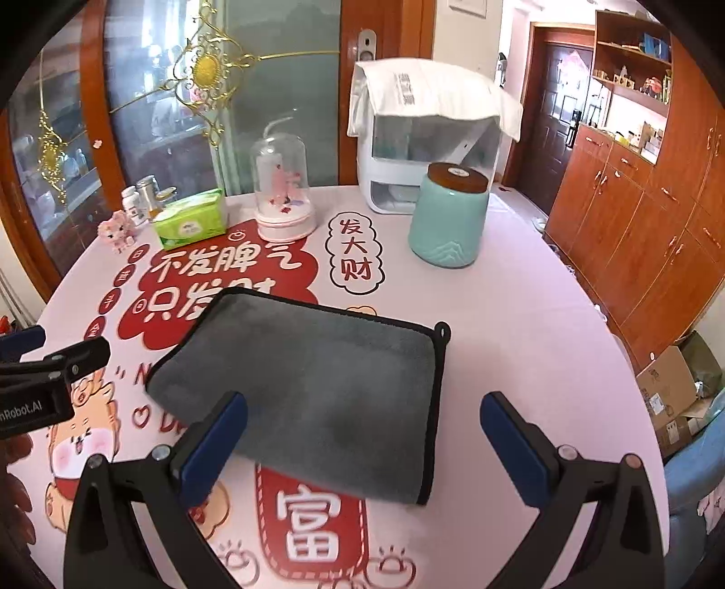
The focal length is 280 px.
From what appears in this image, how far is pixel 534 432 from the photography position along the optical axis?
0.244ft

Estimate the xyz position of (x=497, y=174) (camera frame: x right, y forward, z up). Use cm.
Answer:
(159.6, 274.0, 164.1)

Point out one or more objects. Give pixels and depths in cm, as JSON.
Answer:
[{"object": "grey towel", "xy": [317, 390], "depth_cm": 26.0}, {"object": "printed tablecloth", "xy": [521, 325], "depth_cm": 33.6}]

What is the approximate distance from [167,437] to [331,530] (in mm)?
191

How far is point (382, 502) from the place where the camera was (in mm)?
199

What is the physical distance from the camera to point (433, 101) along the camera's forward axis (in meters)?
0.33

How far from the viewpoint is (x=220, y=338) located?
0.29m

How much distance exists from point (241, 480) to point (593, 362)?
46.0 centimetres

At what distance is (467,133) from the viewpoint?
0.39 m

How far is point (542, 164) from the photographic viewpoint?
2.18 m

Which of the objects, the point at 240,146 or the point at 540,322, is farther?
the point at 240,146

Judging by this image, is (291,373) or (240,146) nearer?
(291,373)

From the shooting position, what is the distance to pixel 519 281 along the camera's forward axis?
39.9cm

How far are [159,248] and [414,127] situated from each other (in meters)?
0.54

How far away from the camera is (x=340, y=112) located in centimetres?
50.0

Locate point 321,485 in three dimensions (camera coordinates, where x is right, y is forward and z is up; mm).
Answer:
(-35, 199, -145)

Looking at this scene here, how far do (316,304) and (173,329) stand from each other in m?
0.20

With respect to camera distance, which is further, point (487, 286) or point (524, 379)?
point (487, 286)
